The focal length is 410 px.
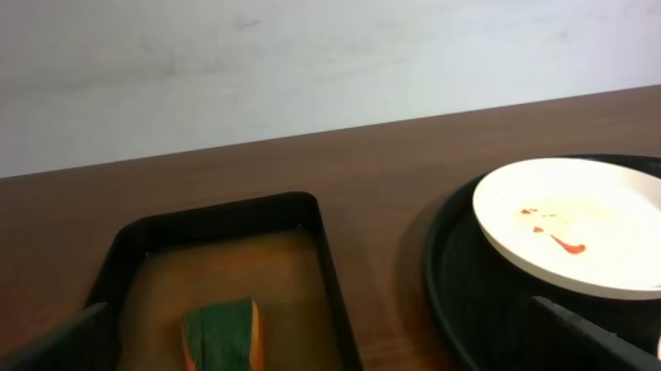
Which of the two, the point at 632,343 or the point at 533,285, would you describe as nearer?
the point at 632,343

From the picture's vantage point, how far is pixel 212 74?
566 mm

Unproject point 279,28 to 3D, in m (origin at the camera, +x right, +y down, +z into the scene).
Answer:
(-0.069, -0.211, 0.548)

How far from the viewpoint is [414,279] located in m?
0.346

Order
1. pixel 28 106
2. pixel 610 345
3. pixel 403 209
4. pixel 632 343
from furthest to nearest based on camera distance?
pixel 28 106 > pixel 403 209 > pixel 632 343 > pixel 610 345

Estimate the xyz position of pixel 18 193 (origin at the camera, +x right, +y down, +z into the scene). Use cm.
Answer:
(-42.9, 1.0, 55.2)

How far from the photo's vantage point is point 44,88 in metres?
0.545

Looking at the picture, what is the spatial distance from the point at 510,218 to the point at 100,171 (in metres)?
0.541

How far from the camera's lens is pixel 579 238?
35.7 cm

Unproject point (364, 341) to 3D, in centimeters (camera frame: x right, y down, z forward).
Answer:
(2.4, 11.2, 29.7)

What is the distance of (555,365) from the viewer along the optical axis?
82mm

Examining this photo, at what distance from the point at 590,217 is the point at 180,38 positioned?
20.39 inches

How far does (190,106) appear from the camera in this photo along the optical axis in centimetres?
58.5

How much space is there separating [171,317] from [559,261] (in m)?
0.317

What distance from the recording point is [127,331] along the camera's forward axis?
1.053 ft

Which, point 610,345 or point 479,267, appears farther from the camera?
point 479,267

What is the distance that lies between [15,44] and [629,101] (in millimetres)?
860

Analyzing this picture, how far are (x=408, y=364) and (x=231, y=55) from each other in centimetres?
44.9

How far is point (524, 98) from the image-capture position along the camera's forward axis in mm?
643

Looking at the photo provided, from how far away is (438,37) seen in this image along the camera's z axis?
58.1cm

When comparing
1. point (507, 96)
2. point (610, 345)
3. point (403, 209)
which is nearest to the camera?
point (610, 345)

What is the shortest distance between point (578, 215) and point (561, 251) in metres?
0.060

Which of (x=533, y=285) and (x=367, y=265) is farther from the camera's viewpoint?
(x=367, y=265)
